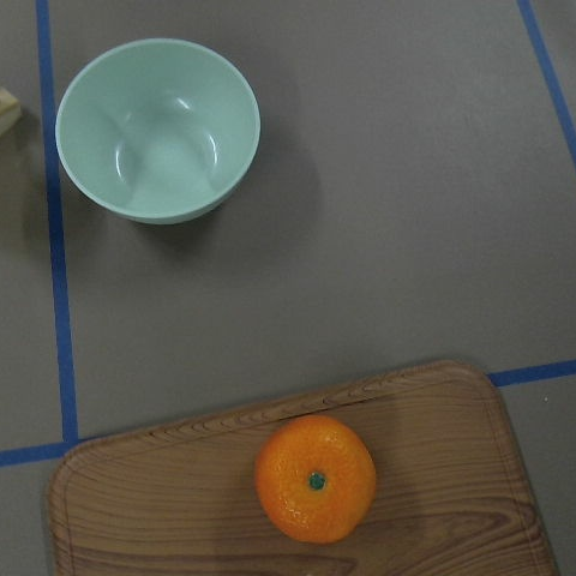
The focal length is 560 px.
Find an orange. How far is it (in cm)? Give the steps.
Position in the image: (315, 468)
Edge pixels: (271, 435), (358, 521)
Apparent size = sqrt((358 - 271)^2 + (521 - 435)^2) = 122 px
Real size ≈ 6.4 cm
Distance from the camera = focal length * real size / apparent size = 560 * 6.4 / 122 = 29.4 cm
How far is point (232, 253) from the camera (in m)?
0.399
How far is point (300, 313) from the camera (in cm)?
38.8
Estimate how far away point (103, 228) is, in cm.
40.3
